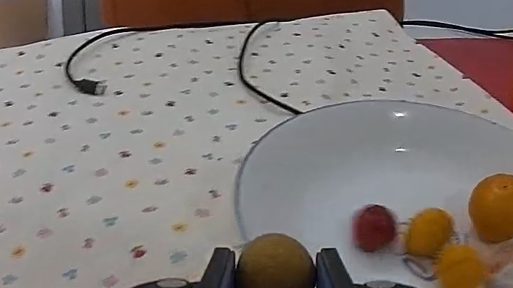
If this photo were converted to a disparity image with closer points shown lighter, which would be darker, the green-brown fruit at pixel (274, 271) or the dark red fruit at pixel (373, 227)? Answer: the dark red fruit
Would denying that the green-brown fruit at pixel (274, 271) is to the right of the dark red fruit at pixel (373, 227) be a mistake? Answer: no
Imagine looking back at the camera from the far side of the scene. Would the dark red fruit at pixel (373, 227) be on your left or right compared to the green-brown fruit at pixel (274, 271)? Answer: left
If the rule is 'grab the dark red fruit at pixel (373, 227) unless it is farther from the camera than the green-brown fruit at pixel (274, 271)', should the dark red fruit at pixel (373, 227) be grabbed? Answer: no
